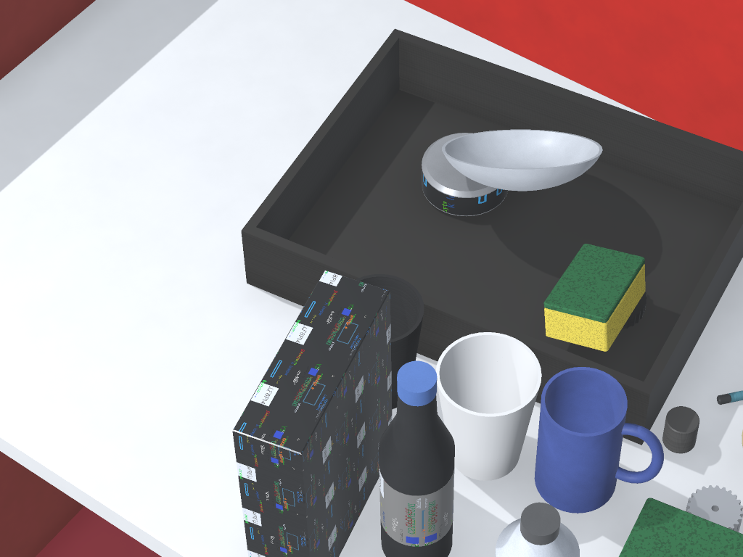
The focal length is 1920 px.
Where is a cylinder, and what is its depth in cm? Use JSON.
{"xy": [680, 429], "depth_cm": 164.6}
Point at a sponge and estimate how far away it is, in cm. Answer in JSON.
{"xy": [595, 296], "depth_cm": 169.2}
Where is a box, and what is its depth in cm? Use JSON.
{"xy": [317, 423], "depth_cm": 142.5}
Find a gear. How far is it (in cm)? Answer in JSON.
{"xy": [717, 507], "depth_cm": 161.2}
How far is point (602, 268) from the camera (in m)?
1.721
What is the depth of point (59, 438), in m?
1.690
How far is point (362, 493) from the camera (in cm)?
161.8
